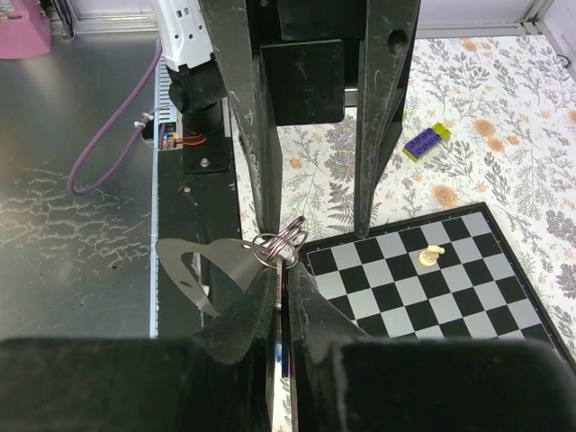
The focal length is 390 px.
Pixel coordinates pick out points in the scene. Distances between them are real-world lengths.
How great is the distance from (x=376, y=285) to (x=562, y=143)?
18.72 inches

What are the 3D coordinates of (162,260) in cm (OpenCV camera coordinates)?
(-17.3, 6.2, 53.3)

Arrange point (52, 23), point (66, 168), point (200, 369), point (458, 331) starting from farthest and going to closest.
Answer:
point (52, 23)
point (66, 168)
point (458, 331)
point (200, 369)

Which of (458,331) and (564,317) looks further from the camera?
(564,317)

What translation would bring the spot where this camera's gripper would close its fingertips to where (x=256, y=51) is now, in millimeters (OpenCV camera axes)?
(-12, -91, 20)

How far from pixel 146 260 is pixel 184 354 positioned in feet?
1.809

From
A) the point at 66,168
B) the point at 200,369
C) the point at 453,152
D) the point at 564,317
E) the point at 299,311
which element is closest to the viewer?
the point at 200,369

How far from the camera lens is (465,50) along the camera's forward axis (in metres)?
0.809

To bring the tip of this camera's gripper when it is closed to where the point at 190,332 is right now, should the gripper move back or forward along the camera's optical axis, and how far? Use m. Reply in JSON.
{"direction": "forward", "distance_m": 0.357}

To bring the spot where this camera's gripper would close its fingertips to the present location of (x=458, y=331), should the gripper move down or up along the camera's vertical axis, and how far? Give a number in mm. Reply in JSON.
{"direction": "down", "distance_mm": 134}

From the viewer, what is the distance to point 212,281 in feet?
1.777

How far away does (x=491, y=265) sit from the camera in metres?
0.563

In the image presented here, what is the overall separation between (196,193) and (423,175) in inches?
14.68

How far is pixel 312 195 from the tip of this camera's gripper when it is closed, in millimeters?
474

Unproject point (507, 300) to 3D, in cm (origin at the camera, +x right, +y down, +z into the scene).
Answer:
(30.6, 11.8, 54.0)

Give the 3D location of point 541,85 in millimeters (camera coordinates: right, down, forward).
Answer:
(506, -262, 777)

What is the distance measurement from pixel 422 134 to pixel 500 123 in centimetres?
17.5

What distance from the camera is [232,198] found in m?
0.604

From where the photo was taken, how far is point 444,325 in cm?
51.7

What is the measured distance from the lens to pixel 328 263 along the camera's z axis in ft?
1.796

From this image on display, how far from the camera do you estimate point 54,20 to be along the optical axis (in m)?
0.762

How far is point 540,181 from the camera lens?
0.665 metres

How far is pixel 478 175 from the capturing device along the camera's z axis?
66.1 cm

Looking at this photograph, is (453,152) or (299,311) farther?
(453,152)

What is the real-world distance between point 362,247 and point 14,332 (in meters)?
0.475

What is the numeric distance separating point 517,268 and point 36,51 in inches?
35.42
